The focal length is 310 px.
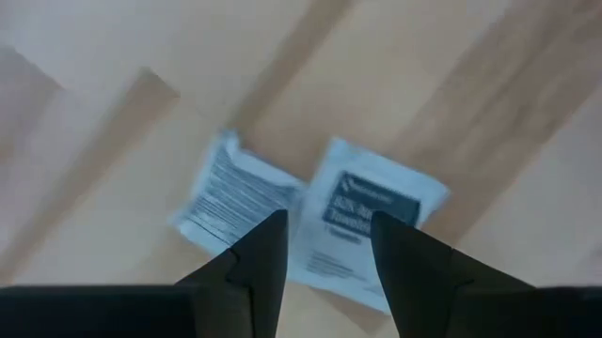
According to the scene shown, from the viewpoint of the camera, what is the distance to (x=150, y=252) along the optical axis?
117mm

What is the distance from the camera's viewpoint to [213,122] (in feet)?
0.372

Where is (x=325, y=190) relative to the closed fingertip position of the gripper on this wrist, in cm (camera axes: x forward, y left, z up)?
(0.6, 0.2, 1.1)

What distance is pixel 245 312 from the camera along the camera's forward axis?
0.056 m

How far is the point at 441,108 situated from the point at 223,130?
8.2cm

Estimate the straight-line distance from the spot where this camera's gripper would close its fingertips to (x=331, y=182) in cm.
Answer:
1.5

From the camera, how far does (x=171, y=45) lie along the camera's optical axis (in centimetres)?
11.1

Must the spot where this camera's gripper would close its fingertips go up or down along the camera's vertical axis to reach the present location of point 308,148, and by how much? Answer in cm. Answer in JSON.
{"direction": "up", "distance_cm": 2.7}

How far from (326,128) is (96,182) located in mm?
90

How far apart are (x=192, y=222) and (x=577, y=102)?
0.153m

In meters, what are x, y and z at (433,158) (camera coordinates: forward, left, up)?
(0.116, -0.049, 0.005)

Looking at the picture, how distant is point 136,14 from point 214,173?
6.4 centimetres

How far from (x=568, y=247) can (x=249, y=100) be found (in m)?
0.137

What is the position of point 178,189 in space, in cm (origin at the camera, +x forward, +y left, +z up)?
(11.5, 4.7, -0.7)

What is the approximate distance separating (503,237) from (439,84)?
0.213 feet

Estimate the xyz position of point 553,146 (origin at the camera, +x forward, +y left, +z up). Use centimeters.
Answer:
(11.6, -9.6, 0.9)

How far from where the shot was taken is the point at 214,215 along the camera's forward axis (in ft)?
0.378

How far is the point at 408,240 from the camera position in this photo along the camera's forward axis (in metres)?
0.080

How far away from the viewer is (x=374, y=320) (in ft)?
0.395

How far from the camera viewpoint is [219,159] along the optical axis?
11.4 cm

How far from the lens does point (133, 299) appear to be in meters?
0.035

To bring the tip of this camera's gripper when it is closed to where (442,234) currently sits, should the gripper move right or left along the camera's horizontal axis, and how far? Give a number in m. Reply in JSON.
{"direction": "right", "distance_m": 0.044}
